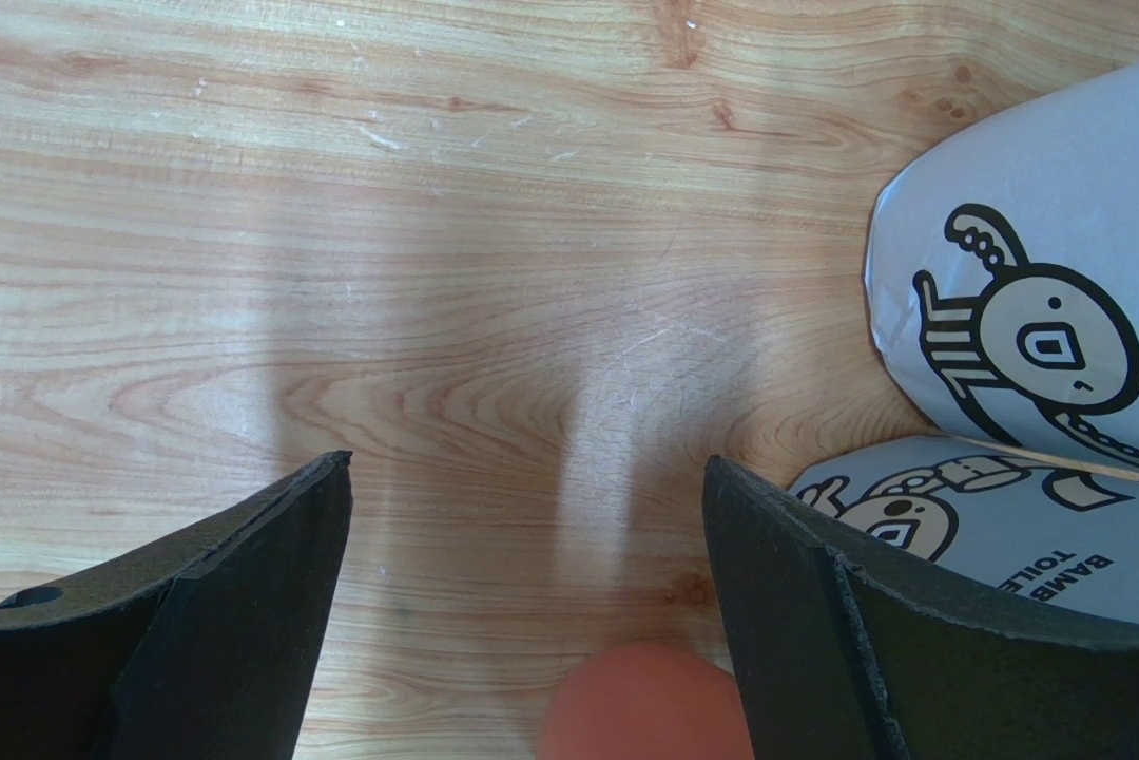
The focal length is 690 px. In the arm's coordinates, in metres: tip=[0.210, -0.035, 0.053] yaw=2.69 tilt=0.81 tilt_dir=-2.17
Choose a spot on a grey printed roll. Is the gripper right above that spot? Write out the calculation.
Grey printed roll: pixel (1033, 241)
Going straight down, the gripper lands at: (501, 439)
Offset right in the image ≈ 0.108 m
Offset up in the image ≈ 0.051 m
Image right, in the arm's axes = (cos(yaw), sin(yaw)) = (cos(2.69), sin(2.69)) = (-0.900, 0.436)
Image up, in the arm's axes = (-sin(yaw), cos(yaw)) = (-0.436, -0.900)
Move = offset right · image right + offset up · image up = 0.108 · (-0.900, 0.436) + 0.051 · (-0.436, -0.900) = (-0.119, 0.001) m
Goal = tip + move = (0.210, -0.035) + (-0.119, 0.001) = (0.091, -0.034) m
Distance to move = √((-0.119)² + 0.001²) = 0.119 m
Lined up (within 0.02 m)? 0.119 ≥ 0.02, so no
